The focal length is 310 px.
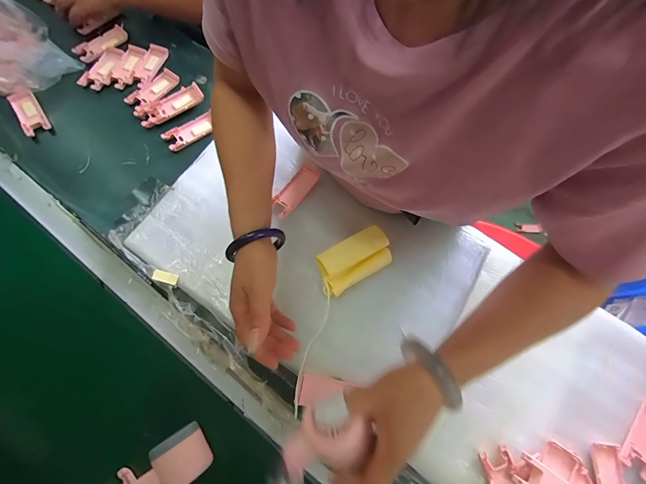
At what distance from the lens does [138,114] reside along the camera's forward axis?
582 millimetres

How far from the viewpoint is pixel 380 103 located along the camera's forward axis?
26.5cm

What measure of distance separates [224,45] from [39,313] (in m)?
0.729

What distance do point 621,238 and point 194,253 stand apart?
50.0cm

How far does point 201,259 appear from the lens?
0.491m

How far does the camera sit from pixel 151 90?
23.92 inches

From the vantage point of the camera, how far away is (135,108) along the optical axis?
1.916 feet

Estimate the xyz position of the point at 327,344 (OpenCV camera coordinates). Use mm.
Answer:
(6, 148, 453)

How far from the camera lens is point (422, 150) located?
26.4 centimetres

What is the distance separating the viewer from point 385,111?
0.881 feet

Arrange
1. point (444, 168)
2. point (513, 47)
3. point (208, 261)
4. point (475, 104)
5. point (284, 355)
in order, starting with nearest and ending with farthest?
point (513, 47)
point (475, 104)
point (444, 168)
point (284, 355)
point (208, 261)

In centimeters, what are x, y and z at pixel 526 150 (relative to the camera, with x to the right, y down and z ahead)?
(13.6, -6.1, 20.9)

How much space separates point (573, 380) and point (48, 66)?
1048 mm

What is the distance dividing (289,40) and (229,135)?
0.484ft

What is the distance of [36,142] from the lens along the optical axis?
0.567m

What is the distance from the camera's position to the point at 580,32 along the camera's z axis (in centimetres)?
15.6

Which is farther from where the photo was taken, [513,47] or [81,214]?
[81,214]

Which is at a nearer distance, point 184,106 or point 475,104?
point 475,104

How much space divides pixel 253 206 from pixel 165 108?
36.9cm

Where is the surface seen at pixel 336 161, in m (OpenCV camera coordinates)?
(0.015, -0.088, 0.342)

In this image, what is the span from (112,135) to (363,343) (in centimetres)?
57.0

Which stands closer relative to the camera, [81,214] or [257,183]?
[257,183]

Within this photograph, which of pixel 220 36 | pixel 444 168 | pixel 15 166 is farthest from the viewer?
pixel 15 166
